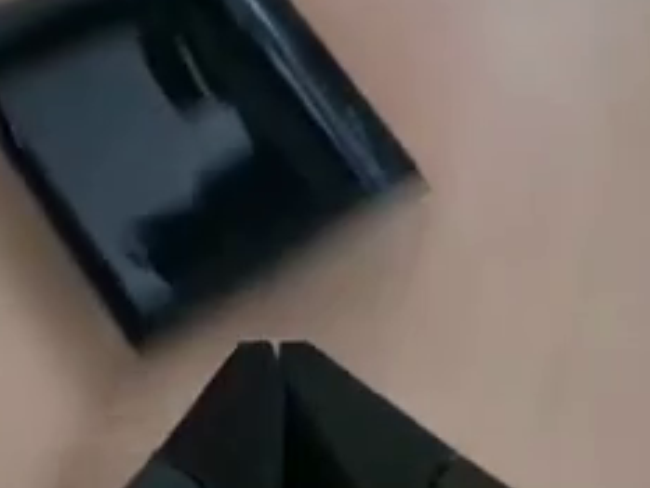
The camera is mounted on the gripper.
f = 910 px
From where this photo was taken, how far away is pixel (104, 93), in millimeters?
151 millimeters
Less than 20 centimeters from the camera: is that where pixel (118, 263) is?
Yes
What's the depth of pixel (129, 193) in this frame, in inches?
5.8 inches
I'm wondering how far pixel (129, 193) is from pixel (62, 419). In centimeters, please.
3.8 centimeters
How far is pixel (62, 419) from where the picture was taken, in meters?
0.133 meters
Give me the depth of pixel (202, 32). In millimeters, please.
166 millimeters
